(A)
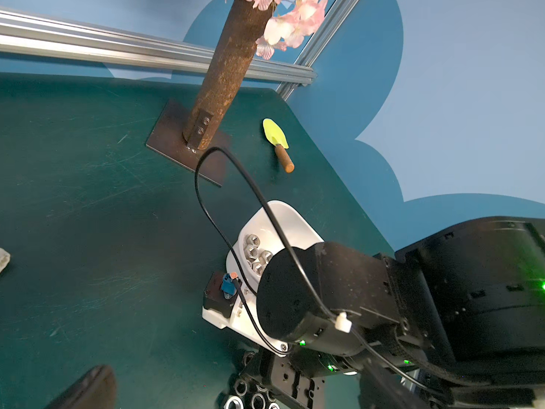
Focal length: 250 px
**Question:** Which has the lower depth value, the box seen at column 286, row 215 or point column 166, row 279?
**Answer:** Point column 166, row 279

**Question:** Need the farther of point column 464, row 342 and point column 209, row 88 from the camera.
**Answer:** Point column 209, row 88

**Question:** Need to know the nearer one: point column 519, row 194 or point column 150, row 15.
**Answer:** Point column 150, row 15

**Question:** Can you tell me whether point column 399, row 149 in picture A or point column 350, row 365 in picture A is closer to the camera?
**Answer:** Point column 350, row 365 in picture A

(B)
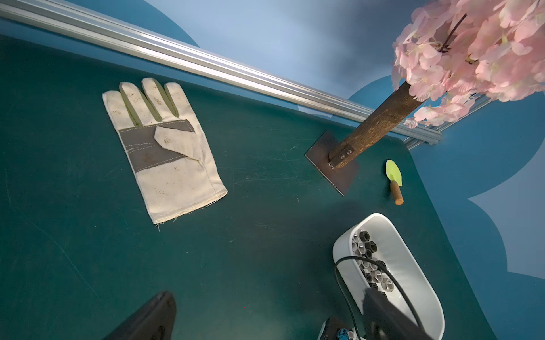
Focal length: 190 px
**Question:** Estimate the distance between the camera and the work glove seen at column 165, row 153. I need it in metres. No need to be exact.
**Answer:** 0.33 meters

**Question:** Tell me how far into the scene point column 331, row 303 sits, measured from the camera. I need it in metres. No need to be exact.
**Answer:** 0.35 meters

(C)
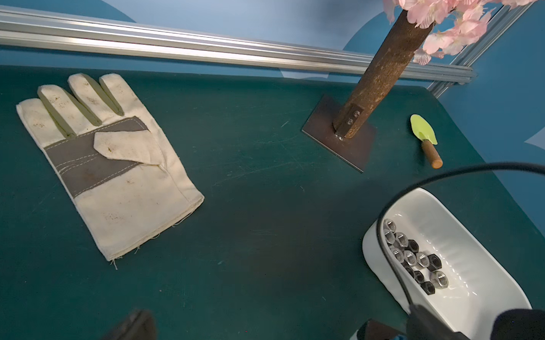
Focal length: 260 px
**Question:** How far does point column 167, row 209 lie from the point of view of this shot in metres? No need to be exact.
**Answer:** 0.33 meters

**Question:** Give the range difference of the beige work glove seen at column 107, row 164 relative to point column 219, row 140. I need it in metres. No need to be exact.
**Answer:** -0.07 meters

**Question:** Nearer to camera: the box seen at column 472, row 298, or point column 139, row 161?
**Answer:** Point column 139, row 161

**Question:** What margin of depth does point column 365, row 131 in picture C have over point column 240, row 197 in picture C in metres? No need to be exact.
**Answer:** 0.16 meters

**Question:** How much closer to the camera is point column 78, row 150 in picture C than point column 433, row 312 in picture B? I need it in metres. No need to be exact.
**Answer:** 0.07 meters

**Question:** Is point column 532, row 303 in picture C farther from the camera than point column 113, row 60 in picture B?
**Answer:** Yes

